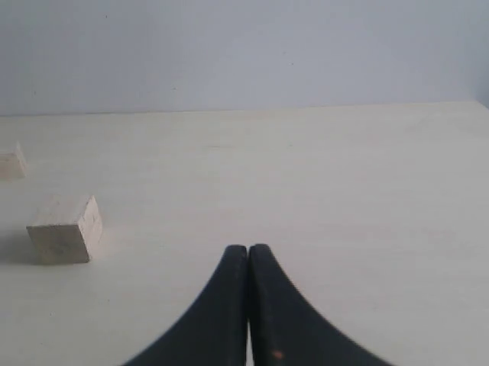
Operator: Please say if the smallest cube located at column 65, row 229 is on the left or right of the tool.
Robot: left
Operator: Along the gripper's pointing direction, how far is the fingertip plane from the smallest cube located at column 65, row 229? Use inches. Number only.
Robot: 8.5
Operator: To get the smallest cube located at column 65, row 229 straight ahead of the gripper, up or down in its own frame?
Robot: down
